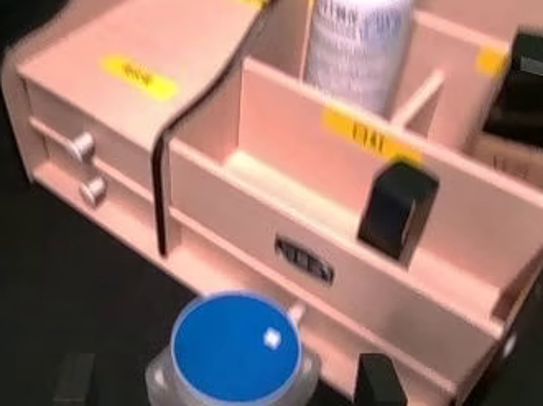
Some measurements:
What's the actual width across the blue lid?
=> Just about 5.2 centimetres.
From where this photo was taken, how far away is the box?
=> 32.8 centimetres, roughly.
